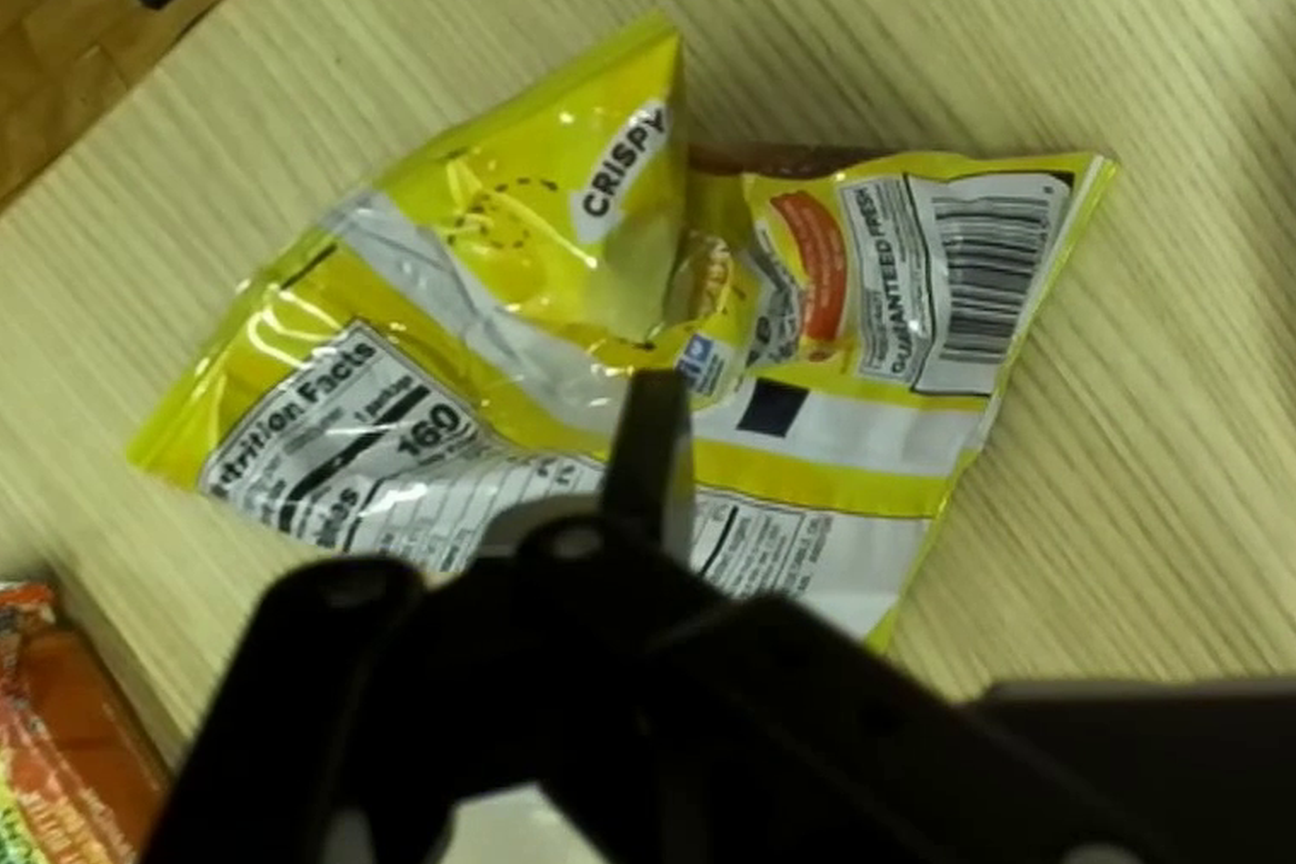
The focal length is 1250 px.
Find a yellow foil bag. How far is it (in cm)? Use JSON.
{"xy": [572, 253], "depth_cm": 20.1}
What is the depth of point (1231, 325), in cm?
24.9
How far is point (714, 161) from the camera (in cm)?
23.4
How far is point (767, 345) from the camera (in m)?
0.213
